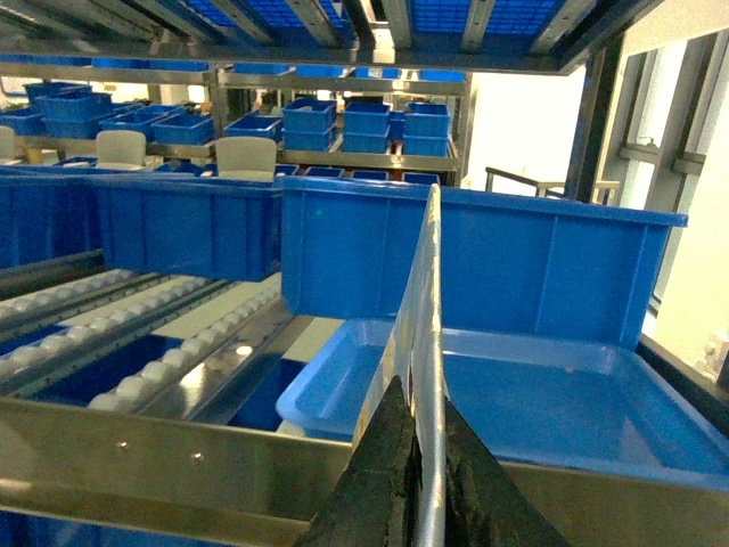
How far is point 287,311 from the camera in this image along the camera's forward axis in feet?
1.847

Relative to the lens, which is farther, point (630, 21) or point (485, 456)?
point (630, 21)

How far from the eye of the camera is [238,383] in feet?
1.413

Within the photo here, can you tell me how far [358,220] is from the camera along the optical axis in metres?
0.519

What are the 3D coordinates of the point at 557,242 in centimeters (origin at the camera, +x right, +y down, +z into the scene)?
(20.2, -4.6, 50.2)

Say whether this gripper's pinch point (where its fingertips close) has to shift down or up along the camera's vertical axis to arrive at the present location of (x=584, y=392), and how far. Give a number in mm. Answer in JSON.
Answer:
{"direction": "down", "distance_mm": 88}

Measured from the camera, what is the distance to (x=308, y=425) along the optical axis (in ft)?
1.056

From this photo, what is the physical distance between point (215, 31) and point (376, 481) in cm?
118.1

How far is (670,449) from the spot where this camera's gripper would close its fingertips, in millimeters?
387

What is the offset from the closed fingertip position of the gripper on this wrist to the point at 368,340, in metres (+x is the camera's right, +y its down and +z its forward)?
(-0.015, 0.043, 0.433)

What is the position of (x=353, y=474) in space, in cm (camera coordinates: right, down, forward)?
(-0.3, 2.9, 7.0)

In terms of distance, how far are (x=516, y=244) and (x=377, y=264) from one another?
0.157 metres

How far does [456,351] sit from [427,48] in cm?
76.3

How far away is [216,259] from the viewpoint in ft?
2.663

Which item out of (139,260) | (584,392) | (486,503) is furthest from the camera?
(139,260)

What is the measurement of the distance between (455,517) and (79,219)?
3.245 feet

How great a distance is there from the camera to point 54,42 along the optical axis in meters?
1.154

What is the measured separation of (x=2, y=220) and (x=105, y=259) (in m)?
0.157

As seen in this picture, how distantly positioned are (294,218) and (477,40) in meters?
0.648

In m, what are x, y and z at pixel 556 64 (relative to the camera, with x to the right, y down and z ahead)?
(0.394, -0.474, 0.979)

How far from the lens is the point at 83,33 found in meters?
1.085

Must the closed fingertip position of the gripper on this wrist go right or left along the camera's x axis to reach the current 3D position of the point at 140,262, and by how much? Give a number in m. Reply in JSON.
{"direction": "left", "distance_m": 0.430}

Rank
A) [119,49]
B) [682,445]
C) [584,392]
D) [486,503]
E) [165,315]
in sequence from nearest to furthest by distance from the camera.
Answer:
[486,503] → [682,445] → [584,392] → [165,315] → [119,49]

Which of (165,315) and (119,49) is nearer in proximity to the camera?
(165,315)

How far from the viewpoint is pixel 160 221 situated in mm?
800

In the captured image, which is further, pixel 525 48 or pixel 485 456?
pixel 525 48

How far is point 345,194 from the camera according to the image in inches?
20.01
